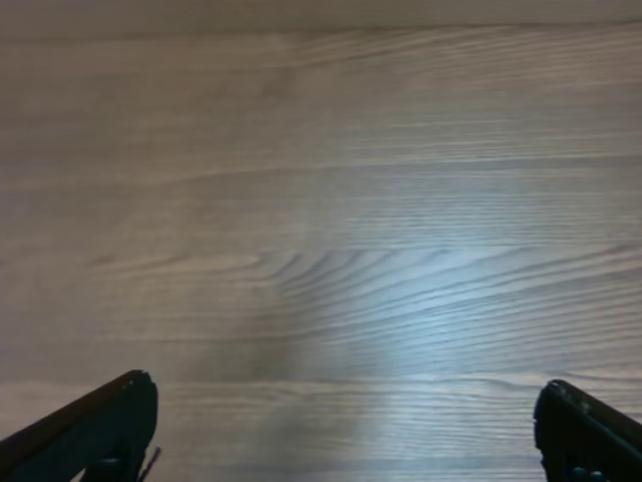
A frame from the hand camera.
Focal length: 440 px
camera to the spot at pixel (555, 344) distance pls
a. 194 mm b. 397 mm
-> b. 397 mm
distance the spot at pixel (555, 344) and the spot at pixel (165, 350)
a. 373 mm b. 244 mm
-> a. 373 mm
Tell me the distance from the viewpoint to the spot at pixel (417, 109).
a. 461 mm b. 214 mm
-> a. 461 mm
